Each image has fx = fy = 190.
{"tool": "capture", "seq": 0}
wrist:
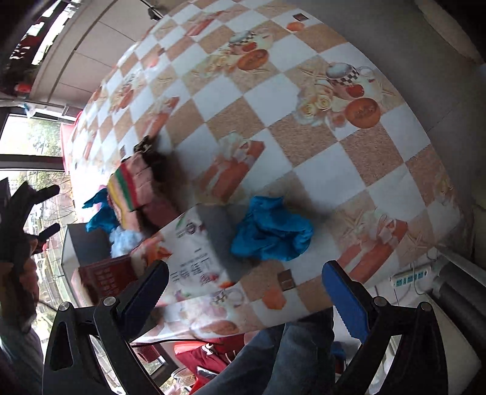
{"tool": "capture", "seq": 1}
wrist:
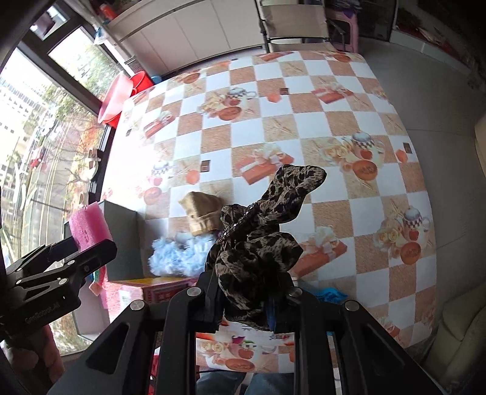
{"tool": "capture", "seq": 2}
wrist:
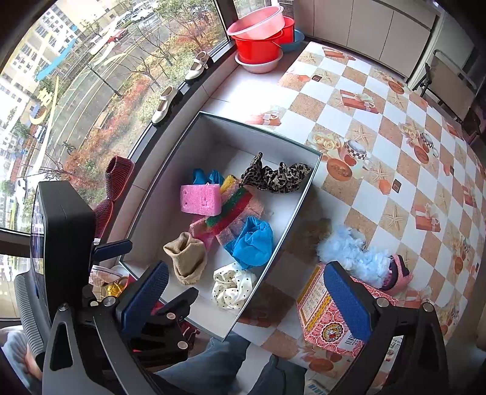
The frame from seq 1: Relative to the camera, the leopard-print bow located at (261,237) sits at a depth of 3.7 inches.
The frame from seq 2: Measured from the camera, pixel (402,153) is 11.3 inches away.
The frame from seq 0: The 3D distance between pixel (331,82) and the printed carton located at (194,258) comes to 10.7 inches.
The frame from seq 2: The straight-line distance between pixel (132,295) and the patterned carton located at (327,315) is 6.3 inches.
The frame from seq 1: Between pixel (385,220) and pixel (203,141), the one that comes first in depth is pixel (385,220).
